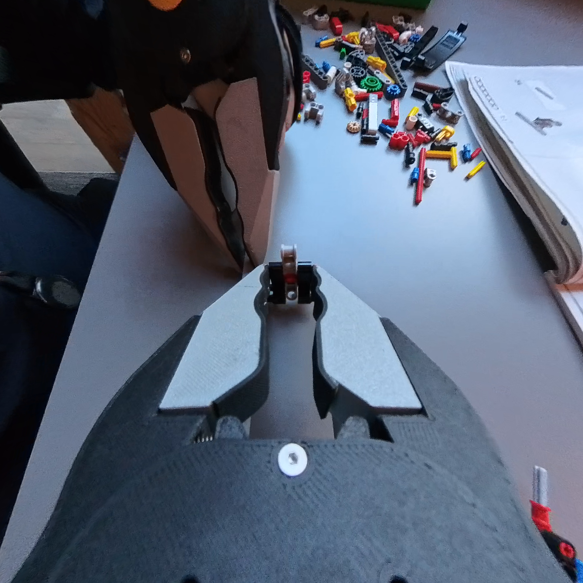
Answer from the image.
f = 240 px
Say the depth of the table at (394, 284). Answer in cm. Approx. 17.6 centimetres
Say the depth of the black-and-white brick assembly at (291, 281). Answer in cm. Approx. 14.3 centimetres
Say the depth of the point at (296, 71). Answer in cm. Approx. 15.3 centimetres
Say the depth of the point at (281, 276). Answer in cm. Approx. 14.1 centimetres
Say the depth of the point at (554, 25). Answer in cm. Approx. 31.9 centimetres
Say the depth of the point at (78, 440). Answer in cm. Approx. 13.3 centimetres
